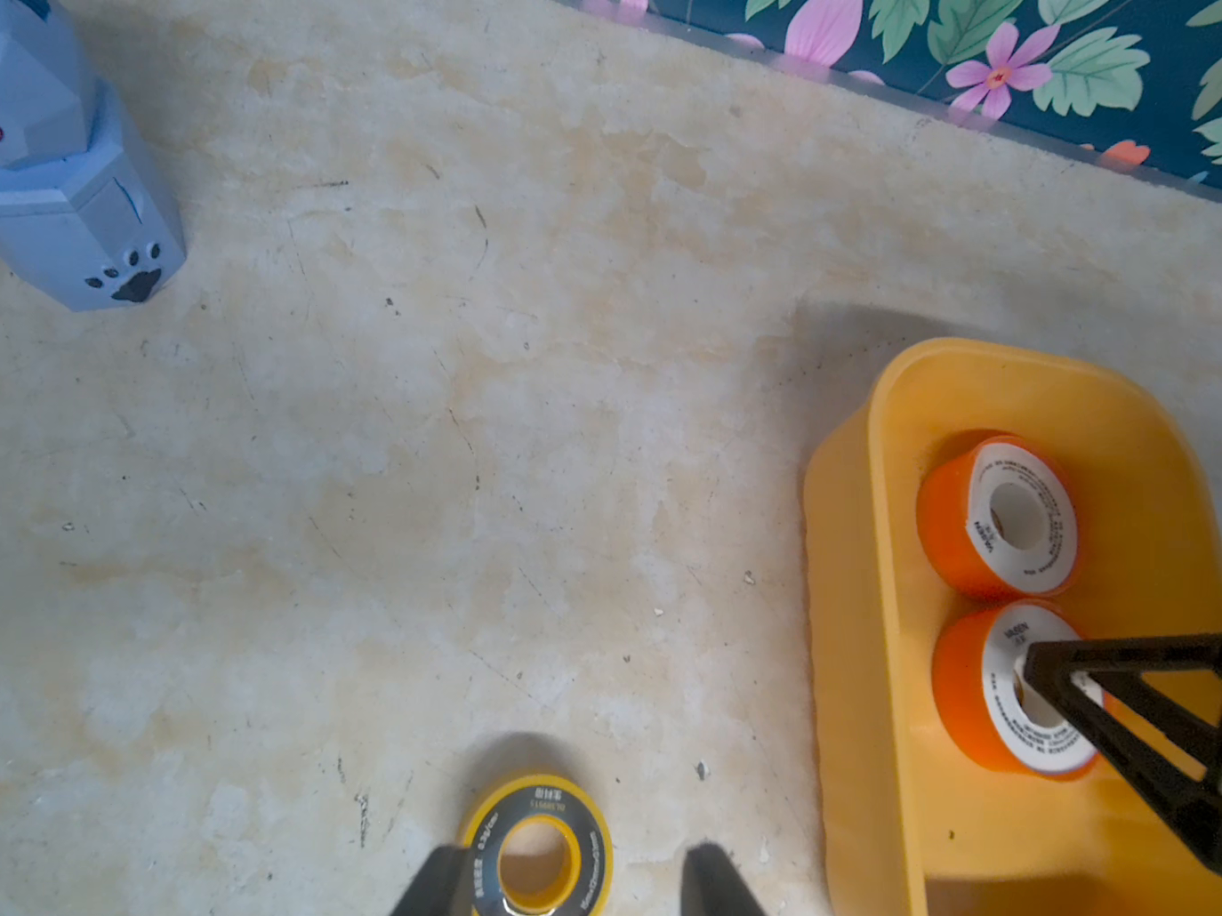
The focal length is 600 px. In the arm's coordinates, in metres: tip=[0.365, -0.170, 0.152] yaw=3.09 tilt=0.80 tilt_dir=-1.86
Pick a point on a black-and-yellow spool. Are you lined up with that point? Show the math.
Black-and-yellow spool: at (535, 864)
Where the gripper would land if it went straight down: (506, 800)
Offset right in the image ≈ 0.013 m
Offset up in the image ≈ -0.023 m
Image right, in the arm's axes = (cos(yaw), sin(yaw)) = (cos(3.09), sin(3.09)) = (-0.999, 0.052)
Image up, in the arm's axes = (-sin(yaw), cos(yaw)) = (-0.052, -0.999)
Move = offset right × image right + offset up × image up = 0.013 × (-0.999, 0.052) + (-0.023) × (-0.052, -0.999) = (-0.012, 0.024) m
New position = tip + move = (0.365, -0.170) + (-0.012, 0.024) = (0.353, -0.146) m
Distance to move = √((-0.012)² + 0.024²) = 0.027 m
Lined up (within 0.02 m)? 0.027 ≥ 0.02, so no
